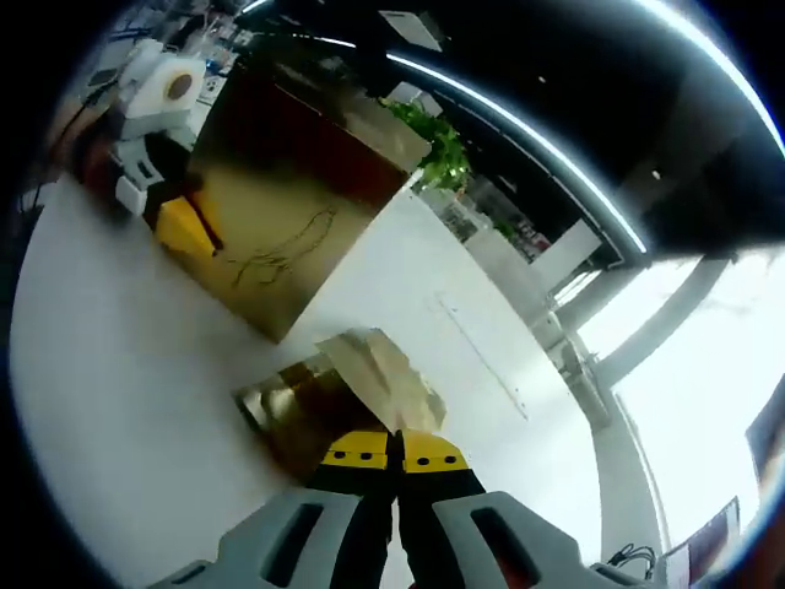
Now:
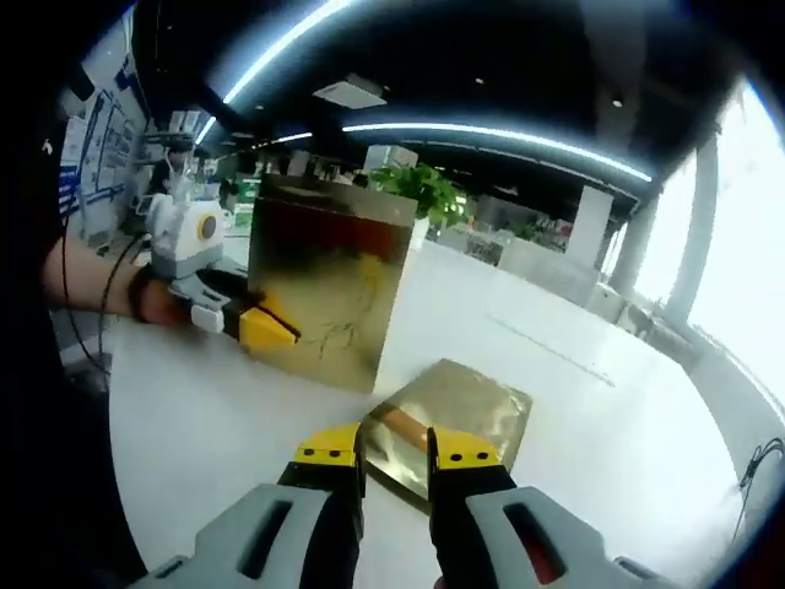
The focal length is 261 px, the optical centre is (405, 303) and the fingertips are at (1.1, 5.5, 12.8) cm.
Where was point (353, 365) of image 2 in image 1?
[270, 307]
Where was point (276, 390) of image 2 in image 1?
[180, 304]
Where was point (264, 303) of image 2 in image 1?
[196, 195]
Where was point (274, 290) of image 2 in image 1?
[213, 181]
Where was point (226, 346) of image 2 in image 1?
[144, 235]
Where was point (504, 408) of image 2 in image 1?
[423, 404]
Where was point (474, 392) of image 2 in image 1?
[402, 380]
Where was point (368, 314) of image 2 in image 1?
[309, 254]
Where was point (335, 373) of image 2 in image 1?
[249, 307]
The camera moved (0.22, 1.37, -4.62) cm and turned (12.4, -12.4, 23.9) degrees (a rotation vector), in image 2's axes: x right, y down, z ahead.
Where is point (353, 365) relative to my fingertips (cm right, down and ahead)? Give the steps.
In image 1: (270, 307)
Lens distortion: small
With the camera's turn undone = (270, 307) rotated by (-12.4, 12.4, -23.9) degrees = (353, 403)
Shift in y = 403 − 365 = 38 px
Pixels from centre = 403 − 303 = 100 px
Depth = (focal length × move down − pixels from centre × move ahead) ÷ shift = (261 × 1.37 − 100 × (-4.62)) ÷ 38 = (357.57 − (-462)) ÷ 38 = 819.57 ÷ 38 = 21.6 cm
Right of the camera ≈ -4.4 cm
Down from the camera ≈ 5.3 cm
Offset = (right, down, depth) − fingertips = (-4.4, 5.3, 21.6) − (1.1, 5.5, 12.8) = (-5.5, -0.2, 8.8) cm
Between the fingers? no
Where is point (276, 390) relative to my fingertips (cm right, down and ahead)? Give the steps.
In image 1: (180, 304)
Lens distortion: too large to triangulate
Depth ≈ 19.4 cm
Right of the camera ≈ -10.9 cm
Down from the camera ≈ 7.5 cm
Offset = (right, down, depth) − fingertips = (-10.9, 7.5, 19.4) − (1.1, 5.5, 12.8) = (-12.0, 2.0, 6.6) cm
Between the fingers? no
